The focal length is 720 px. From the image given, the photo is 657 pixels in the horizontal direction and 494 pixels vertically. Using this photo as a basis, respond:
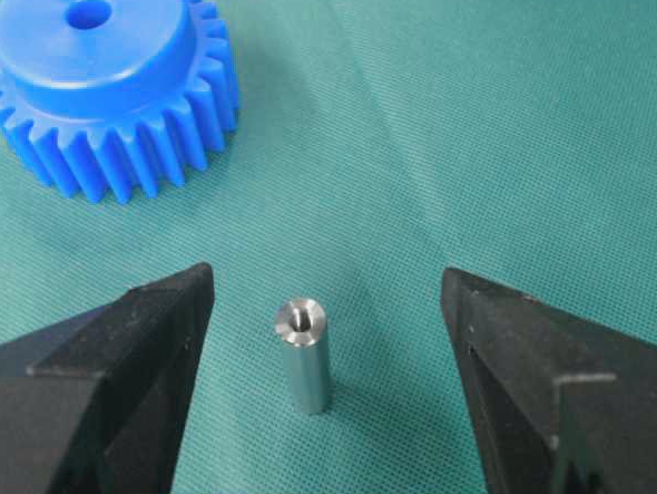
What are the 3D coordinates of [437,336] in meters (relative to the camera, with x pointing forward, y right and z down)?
(0.208, 0.031, 0.026)

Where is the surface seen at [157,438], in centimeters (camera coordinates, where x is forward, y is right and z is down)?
(12.3, -2.9, 3.3)

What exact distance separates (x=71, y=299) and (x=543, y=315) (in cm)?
15.0

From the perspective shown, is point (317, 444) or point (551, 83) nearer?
point (317, 444)

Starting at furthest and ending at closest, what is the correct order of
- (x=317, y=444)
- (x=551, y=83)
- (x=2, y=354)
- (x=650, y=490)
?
(x=551, y=83) > (x=317, y=444) > (x=2, y=354) > (x=650, y=490)

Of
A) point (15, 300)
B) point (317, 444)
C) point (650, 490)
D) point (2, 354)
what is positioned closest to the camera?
point (650, 490)

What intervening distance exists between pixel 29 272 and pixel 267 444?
0.09 meters

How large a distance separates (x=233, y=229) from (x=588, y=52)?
0.473ft

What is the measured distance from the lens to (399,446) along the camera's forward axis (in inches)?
7.54

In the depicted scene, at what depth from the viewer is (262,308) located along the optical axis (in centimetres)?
21.4

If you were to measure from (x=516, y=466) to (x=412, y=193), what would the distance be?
0.414 ft

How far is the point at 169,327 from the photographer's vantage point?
12.3 cm

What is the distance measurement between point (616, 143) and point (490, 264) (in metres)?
0.07

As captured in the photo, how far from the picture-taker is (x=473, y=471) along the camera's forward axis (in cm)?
18.7

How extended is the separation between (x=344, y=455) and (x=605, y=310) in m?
0.09

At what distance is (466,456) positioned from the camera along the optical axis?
0.621 ft

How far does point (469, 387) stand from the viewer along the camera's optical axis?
14.3cm

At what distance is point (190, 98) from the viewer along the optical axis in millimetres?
220

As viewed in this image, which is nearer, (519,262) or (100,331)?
(100,331)

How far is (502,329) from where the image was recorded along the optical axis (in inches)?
4.73

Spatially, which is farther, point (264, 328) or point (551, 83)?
point (551, 83)

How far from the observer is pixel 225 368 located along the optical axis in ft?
0.67

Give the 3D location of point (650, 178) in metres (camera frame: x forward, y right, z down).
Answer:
(0.234, 0.104, -0.022)
